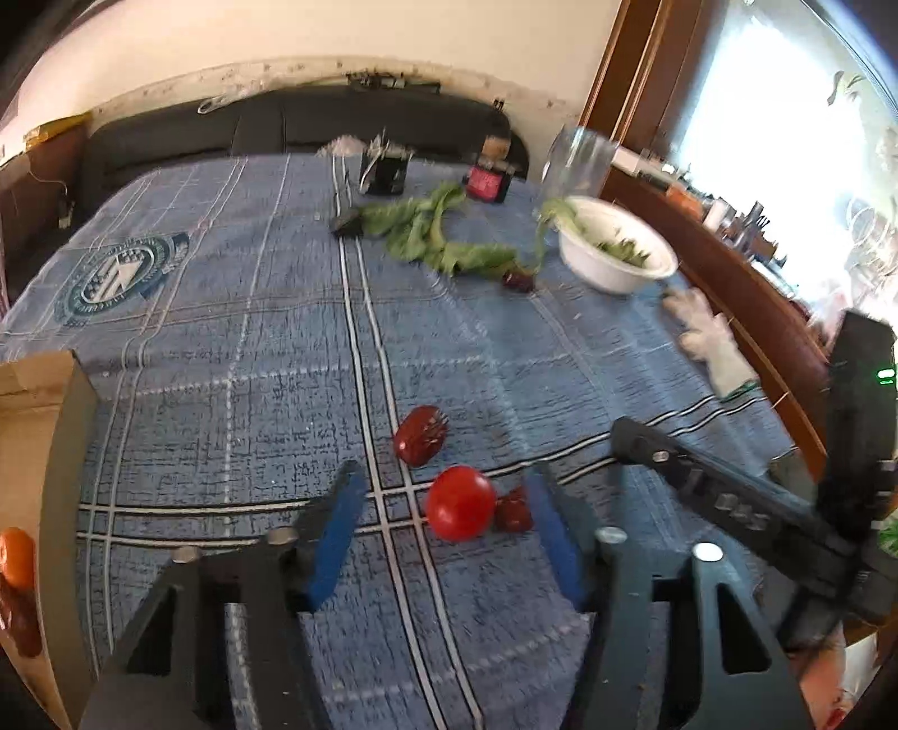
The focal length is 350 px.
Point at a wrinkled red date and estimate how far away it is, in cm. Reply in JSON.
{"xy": [419, 442], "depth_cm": 15.6}
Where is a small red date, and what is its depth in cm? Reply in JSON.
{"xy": [511, 509], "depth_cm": 14.5}
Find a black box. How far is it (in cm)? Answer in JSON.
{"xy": [384, 172], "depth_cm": 34.3}
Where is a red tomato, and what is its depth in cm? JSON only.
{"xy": [460, 503], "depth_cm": 13.1}
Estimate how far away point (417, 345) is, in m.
0.212
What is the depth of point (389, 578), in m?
0.124
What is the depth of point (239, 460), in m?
0.139
